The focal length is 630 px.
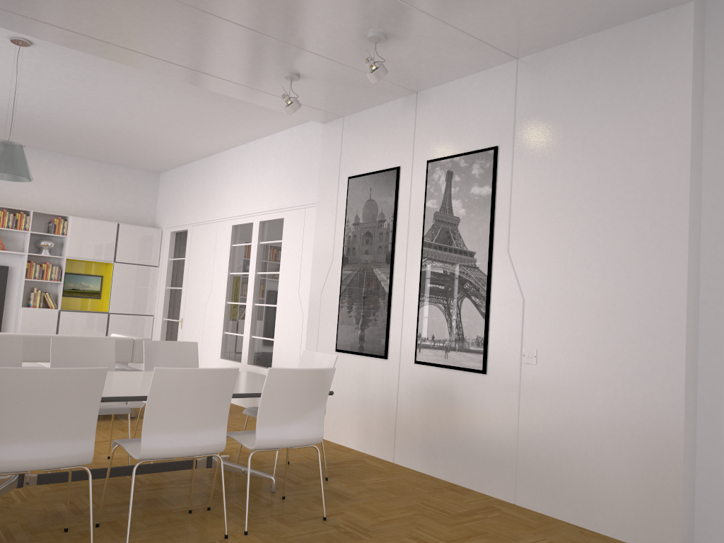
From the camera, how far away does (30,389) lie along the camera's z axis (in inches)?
110

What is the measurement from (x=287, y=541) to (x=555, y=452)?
1920 mm

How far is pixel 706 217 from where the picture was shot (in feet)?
12.5

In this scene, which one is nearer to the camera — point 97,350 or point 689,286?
point 689,286

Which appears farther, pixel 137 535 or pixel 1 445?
pixel 137 535

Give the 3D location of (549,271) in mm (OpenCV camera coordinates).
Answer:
(1330, 91, 4441)

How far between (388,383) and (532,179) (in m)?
2.22

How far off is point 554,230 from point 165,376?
9.19 ft

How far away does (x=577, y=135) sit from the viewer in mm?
4383

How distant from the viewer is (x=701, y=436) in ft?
12.1

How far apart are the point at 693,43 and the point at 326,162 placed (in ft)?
12.5

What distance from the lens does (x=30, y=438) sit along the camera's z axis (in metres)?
2.83

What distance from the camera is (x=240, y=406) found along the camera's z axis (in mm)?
7919

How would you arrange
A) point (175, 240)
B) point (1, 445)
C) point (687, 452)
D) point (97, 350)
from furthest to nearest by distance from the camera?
point (175, 240)
point (97, 350)
point (687, 452)
point (1, 445)

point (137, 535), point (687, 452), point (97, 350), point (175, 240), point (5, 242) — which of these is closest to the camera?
point (137, 535)

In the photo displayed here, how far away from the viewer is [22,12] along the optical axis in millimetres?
4670

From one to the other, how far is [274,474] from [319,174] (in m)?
3.45

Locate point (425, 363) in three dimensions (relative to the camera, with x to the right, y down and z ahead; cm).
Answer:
(53, 88, 528)

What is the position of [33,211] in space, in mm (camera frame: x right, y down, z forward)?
(-4967, -716, 9481)

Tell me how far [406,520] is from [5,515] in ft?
7.66

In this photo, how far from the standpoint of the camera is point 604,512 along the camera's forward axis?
3.94m

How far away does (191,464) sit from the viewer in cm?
430

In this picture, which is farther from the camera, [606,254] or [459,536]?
[606,254]
